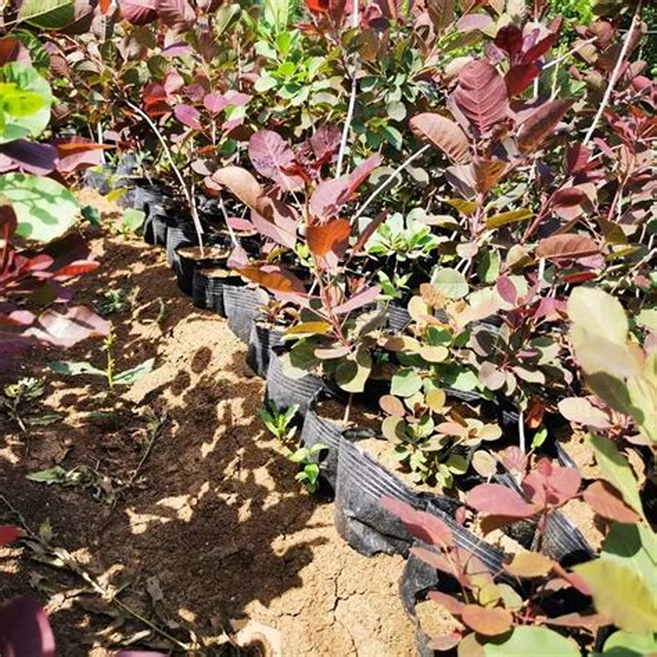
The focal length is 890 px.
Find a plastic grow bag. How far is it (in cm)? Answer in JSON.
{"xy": [368, 502], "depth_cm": 131.7}
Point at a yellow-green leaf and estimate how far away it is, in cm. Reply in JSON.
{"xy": [509, 218], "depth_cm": 127.6}
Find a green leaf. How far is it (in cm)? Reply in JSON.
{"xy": [617, 471], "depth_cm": 81.3}
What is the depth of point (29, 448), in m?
1.475
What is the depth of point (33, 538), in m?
1.285
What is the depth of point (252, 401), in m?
1.636
